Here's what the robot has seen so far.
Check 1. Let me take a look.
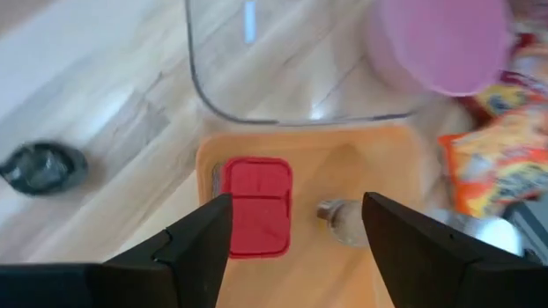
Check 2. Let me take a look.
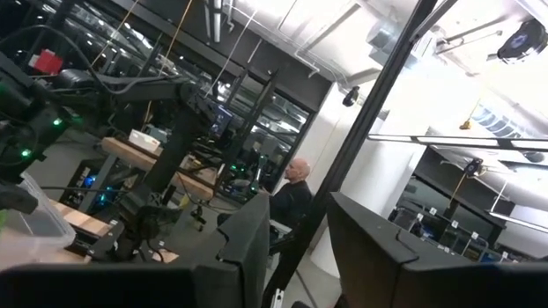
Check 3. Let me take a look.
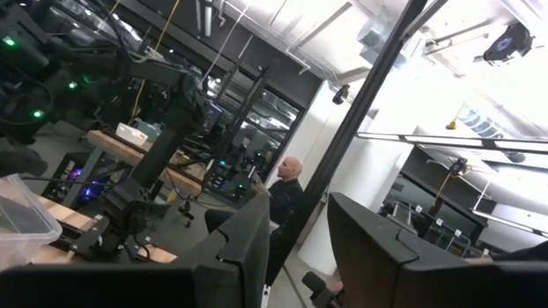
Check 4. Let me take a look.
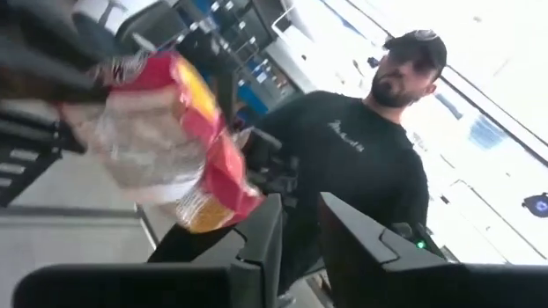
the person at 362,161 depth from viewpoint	852 millimeters
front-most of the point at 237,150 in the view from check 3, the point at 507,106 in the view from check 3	The point at 507,106 in the view from check 3
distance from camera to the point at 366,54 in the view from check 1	319 millimeters
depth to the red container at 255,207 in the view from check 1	184 millimeters
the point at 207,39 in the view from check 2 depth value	4651 millimeters
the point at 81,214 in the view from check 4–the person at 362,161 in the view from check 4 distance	1615 millimeters
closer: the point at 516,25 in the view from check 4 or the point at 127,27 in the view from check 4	The point at 516,25 in the view from check 4
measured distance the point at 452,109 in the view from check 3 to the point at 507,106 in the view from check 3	621 millimeters
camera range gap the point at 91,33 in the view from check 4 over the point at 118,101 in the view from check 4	2246 millimeters
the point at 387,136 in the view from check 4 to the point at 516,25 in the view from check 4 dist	2224 millimeters
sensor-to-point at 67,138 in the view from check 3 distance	3748 millimeters
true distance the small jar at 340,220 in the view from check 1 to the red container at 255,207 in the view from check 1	94 millimeters
